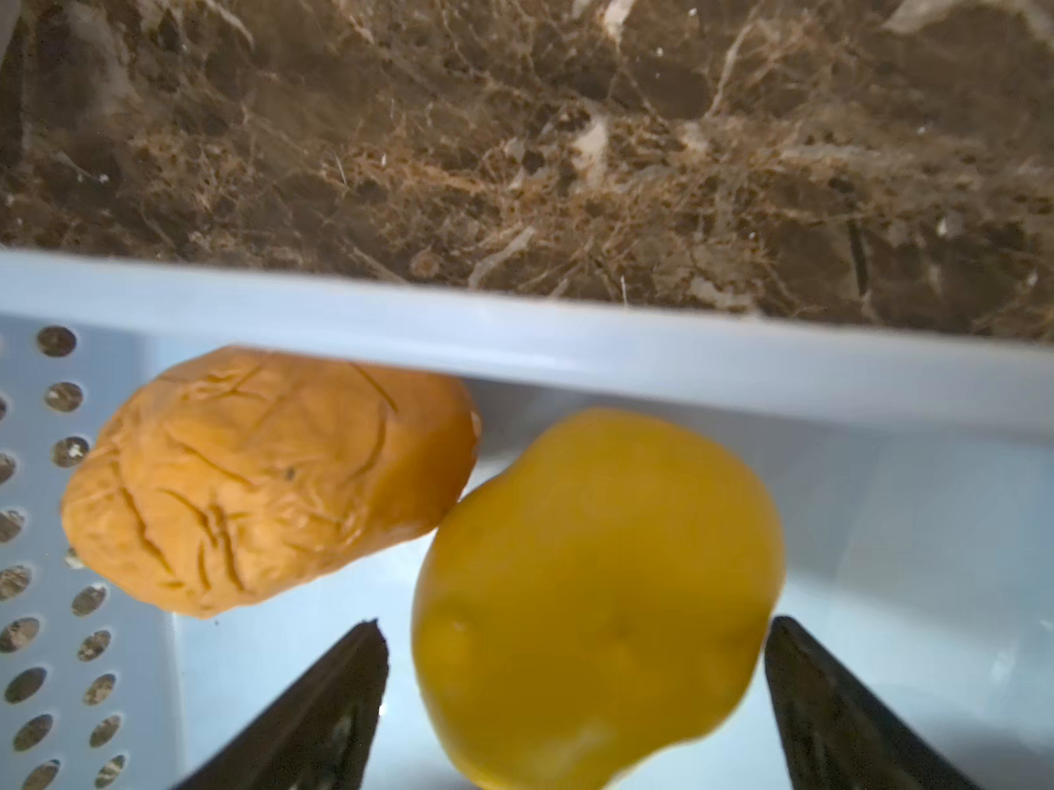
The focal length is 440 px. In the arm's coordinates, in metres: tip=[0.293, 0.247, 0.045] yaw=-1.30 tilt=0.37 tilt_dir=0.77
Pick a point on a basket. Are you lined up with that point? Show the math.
Basket: at (999, 582)
Going straight down, the gripper lands at: (576, 644)
Gap right in the image ≈ 0.099 m
Gap up in the image ≈ 0.006 m
Image right, in the arm's axes = (cos(yaw), sin(yaw)) = (cos(-1.30), sin(-1.30)) = (0.267, -0.964)
Image up, in the arm's axes = (-sin(yaw), cos(yaw)) = (0.964, 0.267)
Move = gap right × image right + gap up × image up = 0.099 × (0.267, -0.964) + 0.006 × (0.964, 0.267) = (0.032, -0.094) m
Target = tip + move = (0.293, 0.247) + (0.032, -0.094) = (0.325, 0.153) m
Length of the move = √(0.032² + (-0.094)²) = 0.099 m
Lined up (within 0.02 m)? 0.099 ≥ 0.02, so no
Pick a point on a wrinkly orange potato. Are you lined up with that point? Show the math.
Wrinkly orange potato: at (265, 465)
Going straight down, the gripper lands at: (576, 644)
Gap right in the image ≈ -0.053 m
Gap up in the image ≈ 0.040 m
Image right, in the arm's axes = (cos(yaw), sin(yaw)) = (cos(-1.30), sin(-1.30)) = (0.267, -0.964)
Image up, in the arm's axes = (-sin(yaw), cos(yaw)) = (0.964, 0.267)
Move = gap right × image right + gap up × image up = -0.053 × (0.267, -0.964) + 0.040 × (0.964, 0.267) = (0.024, 0.062) m
Target = tip + move = (0.293, 0.247) + (0.024, 0.062) = (0.317, 0.309) m
Length of the move = √(0.024² + 0.062²) = 0.066 m
Lined up (within 0.02 m)? 0.066 ≥ 0.02, so no
